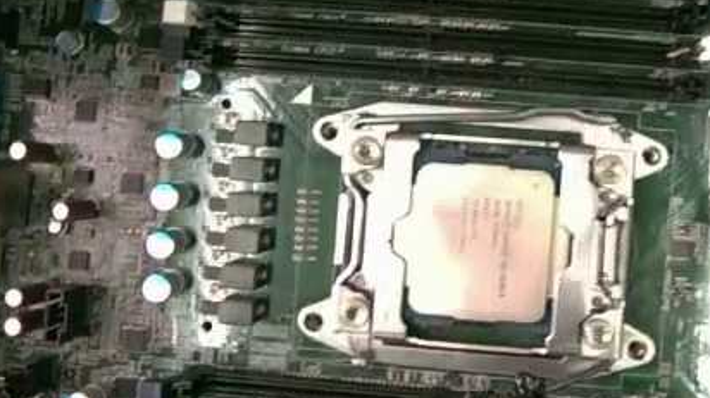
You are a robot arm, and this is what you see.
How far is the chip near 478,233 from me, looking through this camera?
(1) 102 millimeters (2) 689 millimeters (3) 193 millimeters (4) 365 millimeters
3
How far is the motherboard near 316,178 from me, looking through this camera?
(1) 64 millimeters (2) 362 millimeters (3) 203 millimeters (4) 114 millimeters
3
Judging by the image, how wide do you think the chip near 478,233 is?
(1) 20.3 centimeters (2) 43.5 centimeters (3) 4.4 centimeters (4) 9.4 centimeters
3
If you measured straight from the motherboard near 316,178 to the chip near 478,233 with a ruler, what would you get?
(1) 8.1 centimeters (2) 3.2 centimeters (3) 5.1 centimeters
3
